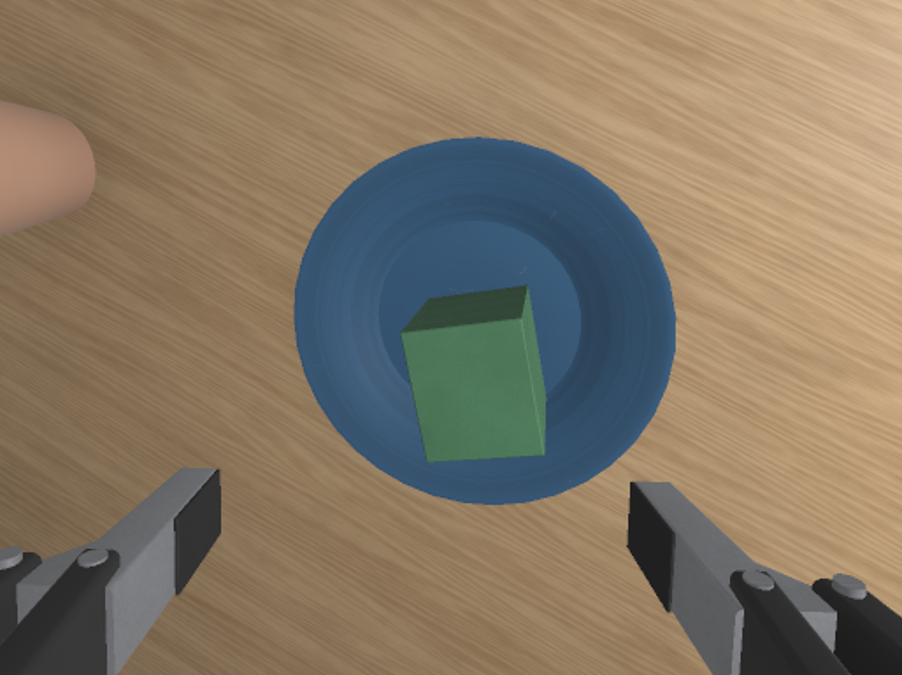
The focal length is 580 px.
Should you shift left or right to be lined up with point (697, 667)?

Right

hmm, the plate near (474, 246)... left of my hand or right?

Right

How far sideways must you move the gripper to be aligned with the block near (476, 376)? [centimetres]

Right by 2.0 centimetres

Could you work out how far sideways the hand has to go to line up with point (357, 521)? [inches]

Left by 1.6 inches

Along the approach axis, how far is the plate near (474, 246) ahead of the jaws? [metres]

Around 0.144 metres

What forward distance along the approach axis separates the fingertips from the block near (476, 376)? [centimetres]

Around 9.1 centimetres

